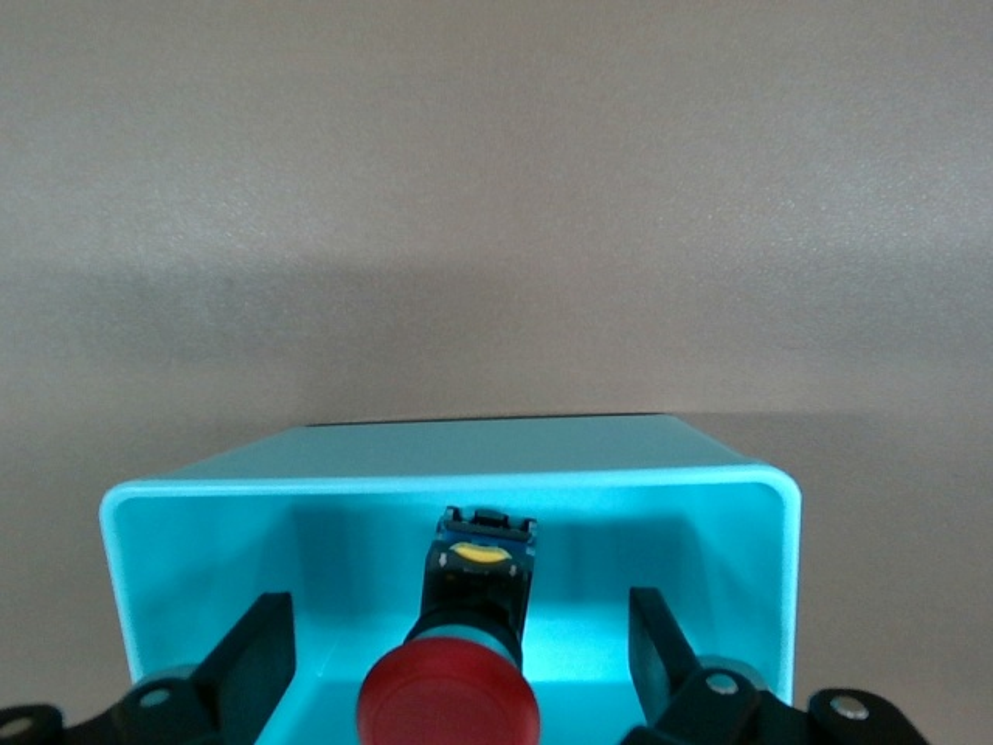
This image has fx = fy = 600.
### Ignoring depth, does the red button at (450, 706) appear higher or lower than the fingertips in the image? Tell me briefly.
The red button at (450, 706) is lower in the image.

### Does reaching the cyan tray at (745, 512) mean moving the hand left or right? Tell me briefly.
Right, I think.

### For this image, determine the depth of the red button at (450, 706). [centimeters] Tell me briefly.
Somewhere near 11.4cm.

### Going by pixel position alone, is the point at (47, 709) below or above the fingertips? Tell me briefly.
In the photo, the point at (47, 709) is below the fingertips.

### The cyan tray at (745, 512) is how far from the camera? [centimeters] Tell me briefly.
13.7cm, roughly.

